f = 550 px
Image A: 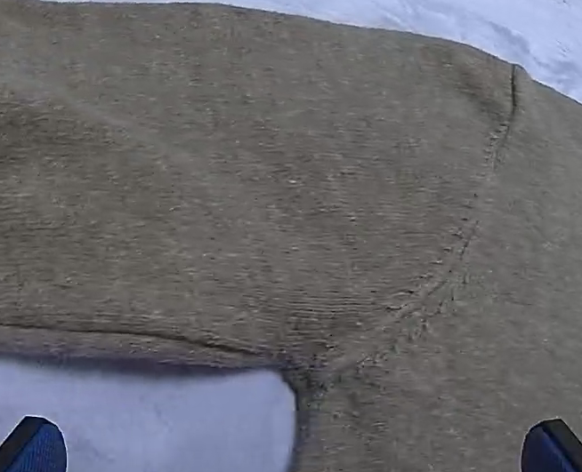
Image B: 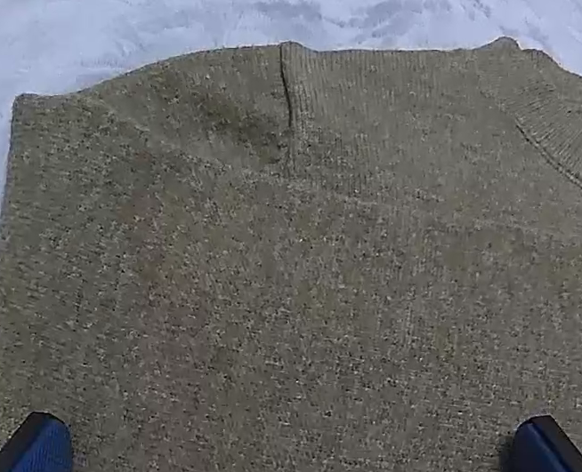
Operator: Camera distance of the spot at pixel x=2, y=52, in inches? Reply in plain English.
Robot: I'd say 7.2 inches.
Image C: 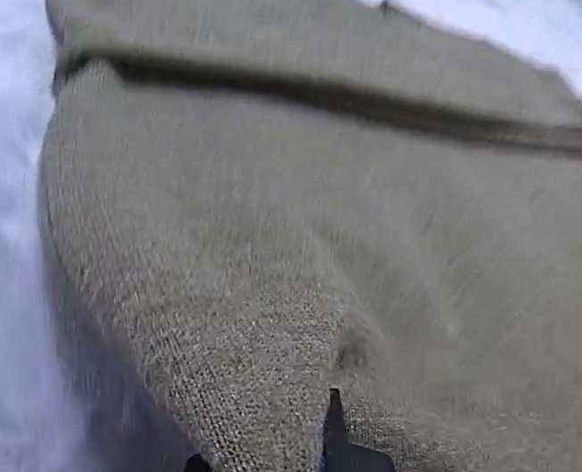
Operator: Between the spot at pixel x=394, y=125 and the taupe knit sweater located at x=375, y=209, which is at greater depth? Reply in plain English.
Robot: Looks like the spot at pixel x=394, y=125.
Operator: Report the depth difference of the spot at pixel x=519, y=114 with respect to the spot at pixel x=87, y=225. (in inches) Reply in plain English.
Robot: It's 7.0 inches farther away.
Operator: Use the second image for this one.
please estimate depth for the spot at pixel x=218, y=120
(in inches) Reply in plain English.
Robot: Its depth is about 6.3 inches.
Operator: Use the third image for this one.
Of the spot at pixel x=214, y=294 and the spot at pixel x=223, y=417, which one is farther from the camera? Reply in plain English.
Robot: The spot at pixel x=214, y=294 is deeper.
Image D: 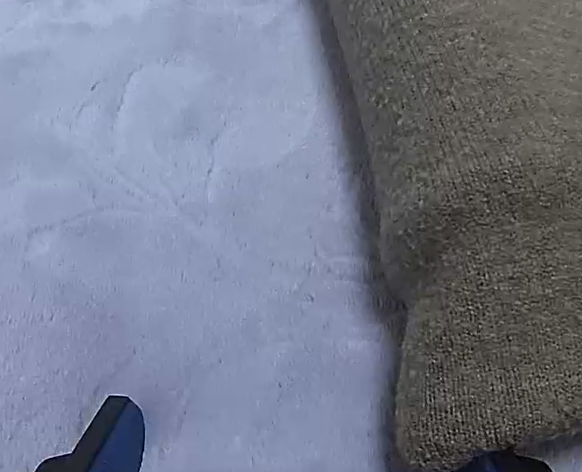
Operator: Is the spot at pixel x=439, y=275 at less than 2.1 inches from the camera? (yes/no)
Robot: no
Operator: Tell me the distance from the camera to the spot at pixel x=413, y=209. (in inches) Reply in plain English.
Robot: 4.3 inches from the camera.
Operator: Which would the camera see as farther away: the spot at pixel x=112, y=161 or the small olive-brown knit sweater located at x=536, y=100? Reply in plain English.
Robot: The spot at pixel x=112, y=161, by depth.
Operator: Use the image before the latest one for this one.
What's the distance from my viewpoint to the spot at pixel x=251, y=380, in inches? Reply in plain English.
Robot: It's 4.5 inches away.
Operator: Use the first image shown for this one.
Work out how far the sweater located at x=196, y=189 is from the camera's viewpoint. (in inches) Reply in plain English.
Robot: Roughly 5.8 inches from the viewpoint.
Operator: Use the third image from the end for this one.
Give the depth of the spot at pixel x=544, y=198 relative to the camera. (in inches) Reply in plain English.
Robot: The spot at pixel x=544, y=198 sits about 6.4 inches away.
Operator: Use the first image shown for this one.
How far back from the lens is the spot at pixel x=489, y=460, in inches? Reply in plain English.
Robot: I'd estimate 6.0 inches.
